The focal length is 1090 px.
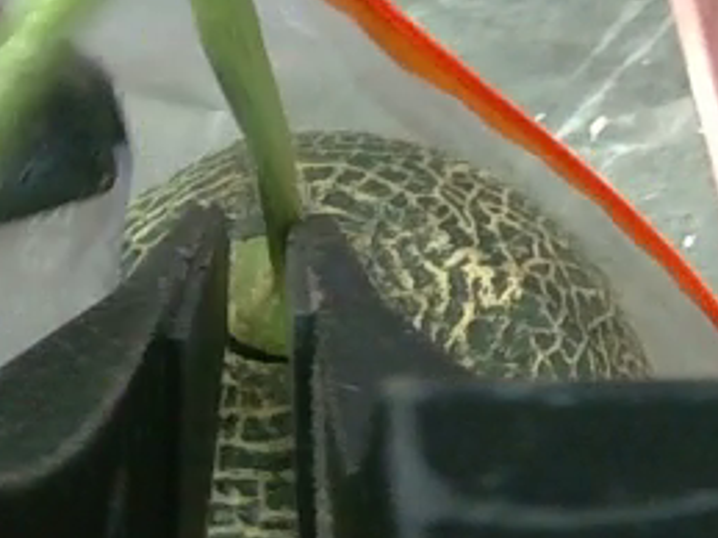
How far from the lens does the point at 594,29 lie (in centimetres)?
36.1

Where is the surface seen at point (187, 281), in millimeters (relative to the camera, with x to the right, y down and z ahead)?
(-18, 1, 114)

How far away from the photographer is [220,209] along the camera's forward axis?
0.492 ft

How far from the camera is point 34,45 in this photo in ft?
0.36

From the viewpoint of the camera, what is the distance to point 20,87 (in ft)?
0.36

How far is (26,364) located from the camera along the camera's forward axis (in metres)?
0.09

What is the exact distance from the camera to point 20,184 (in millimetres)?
114

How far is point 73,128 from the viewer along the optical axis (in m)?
0.11

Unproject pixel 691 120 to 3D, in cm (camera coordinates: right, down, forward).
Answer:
(10.1, -4.6, 33.5)

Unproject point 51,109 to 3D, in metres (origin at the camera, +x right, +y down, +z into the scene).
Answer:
(-0.033, -0.017, 0.113)

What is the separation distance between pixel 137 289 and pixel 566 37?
11.06 inches

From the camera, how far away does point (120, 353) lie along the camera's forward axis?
0.09 metres

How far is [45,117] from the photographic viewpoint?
4.43 inches
